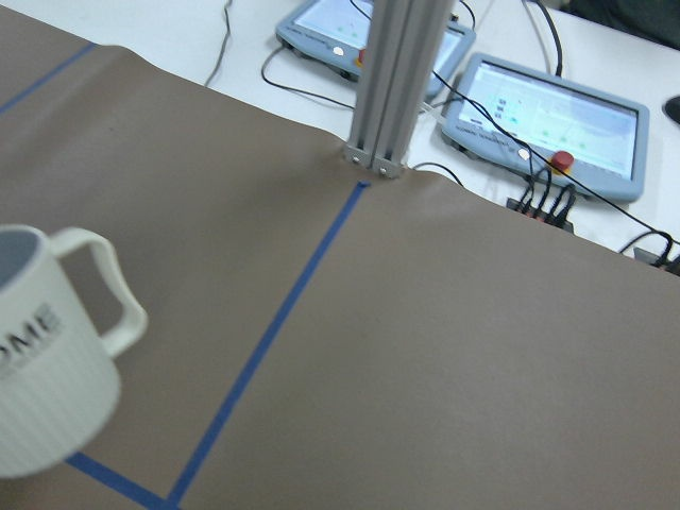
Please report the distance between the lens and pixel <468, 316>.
426mm
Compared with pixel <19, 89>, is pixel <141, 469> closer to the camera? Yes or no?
Yes
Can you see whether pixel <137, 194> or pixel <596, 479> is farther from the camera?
Pixel <137, 194>
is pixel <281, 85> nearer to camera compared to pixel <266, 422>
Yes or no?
No
